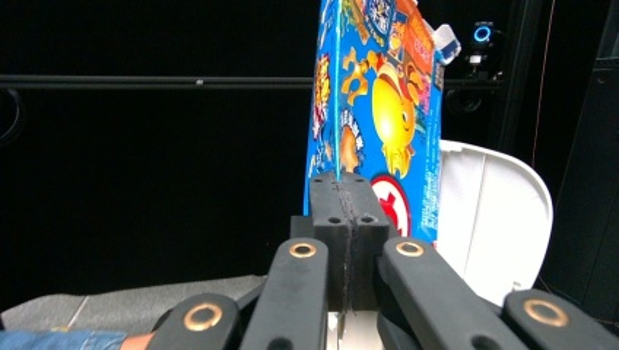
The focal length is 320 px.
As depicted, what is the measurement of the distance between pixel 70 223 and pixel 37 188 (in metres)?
0.176

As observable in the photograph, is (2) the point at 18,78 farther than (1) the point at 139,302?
No

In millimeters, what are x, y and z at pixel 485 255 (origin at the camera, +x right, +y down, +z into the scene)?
(141, 65, 252)

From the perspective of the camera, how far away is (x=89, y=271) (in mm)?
1320

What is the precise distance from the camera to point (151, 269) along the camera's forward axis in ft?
4.328

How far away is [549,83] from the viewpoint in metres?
1.406

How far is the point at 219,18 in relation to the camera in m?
1.045

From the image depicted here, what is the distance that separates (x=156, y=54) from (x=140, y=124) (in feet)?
0.829

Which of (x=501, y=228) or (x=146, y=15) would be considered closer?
(x=501, y=228)

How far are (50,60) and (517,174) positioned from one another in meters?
1.360

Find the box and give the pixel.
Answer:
(380, 94)

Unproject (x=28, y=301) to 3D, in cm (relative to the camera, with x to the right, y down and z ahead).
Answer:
(-120.6, 54.5, 135.8)

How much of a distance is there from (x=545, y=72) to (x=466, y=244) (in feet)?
5.136

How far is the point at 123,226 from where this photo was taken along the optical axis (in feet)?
4.126

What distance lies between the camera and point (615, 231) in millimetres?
1243

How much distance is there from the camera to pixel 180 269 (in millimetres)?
1324

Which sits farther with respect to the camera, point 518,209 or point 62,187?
point 62,187

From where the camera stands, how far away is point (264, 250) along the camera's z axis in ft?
4.295
